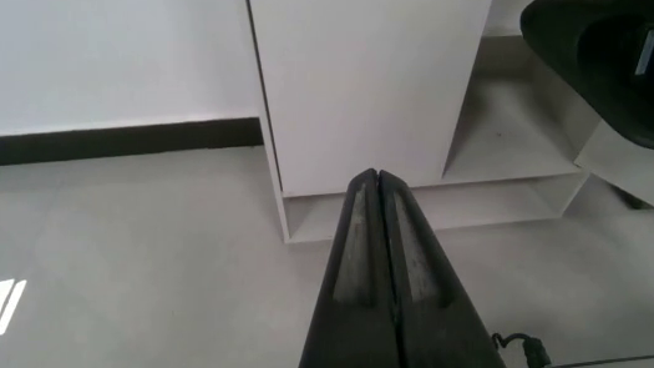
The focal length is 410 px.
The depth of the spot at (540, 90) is twenty-three inches.
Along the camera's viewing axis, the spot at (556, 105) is twenty-two inches out.
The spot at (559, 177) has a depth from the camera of twenty-one inches.
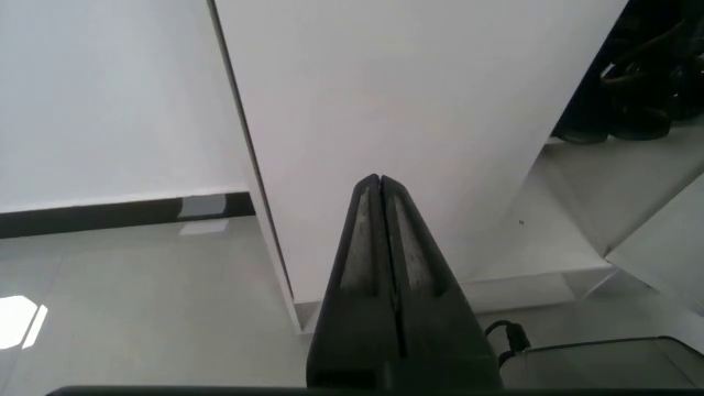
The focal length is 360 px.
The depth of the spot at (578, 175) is twenty inches.
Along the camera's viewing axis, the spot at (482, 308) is twenty-one inches out.
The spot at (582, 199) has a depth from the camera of twenty inches.
